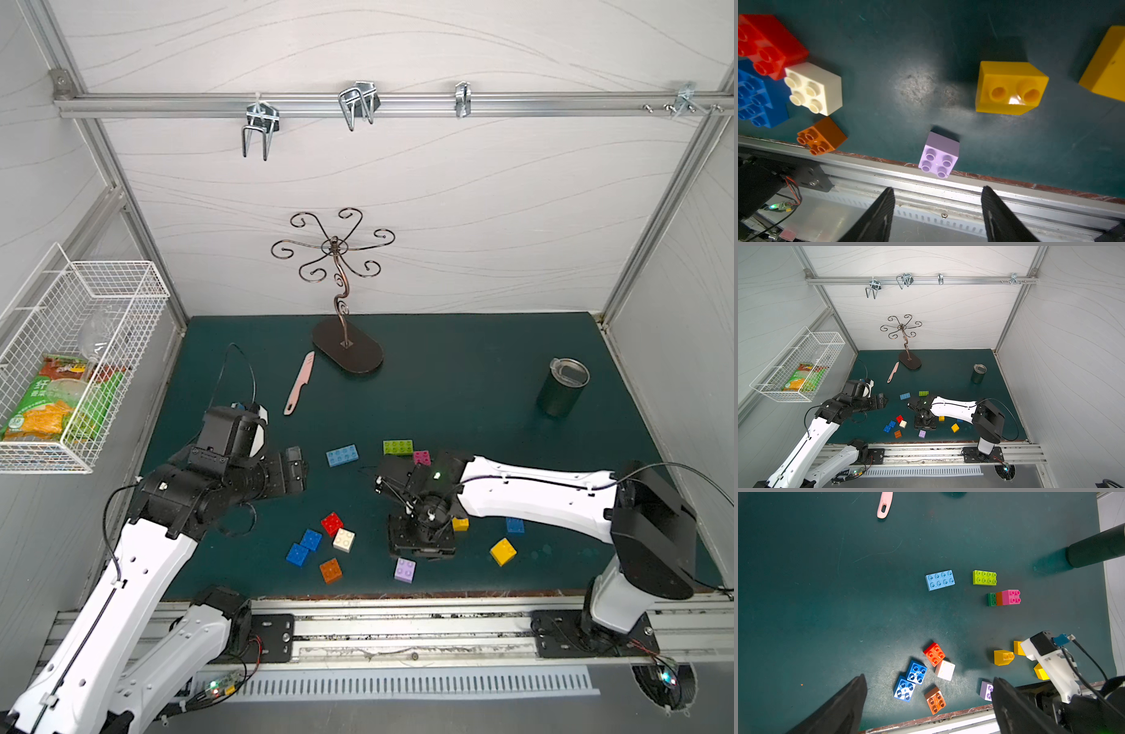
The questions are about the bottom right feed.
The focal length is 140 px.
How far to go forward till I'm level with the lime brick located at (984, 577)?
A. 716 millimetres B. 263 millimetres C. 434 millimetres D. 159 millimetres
B
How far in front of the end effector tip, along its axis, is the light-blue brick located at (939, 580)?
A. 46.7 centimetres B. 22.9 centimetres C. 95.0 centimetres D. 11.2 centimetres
B
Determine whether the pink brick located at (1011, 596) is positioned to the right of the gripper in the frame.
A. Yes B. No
A
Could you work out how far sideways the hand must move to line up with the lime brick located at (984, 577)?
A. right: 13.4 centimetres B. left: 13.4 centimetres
A
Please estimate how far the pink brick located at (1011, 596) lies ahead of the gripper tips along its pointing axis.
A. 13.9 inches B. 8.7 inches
B
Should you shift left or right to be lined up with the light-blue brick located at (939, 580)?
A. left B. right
B
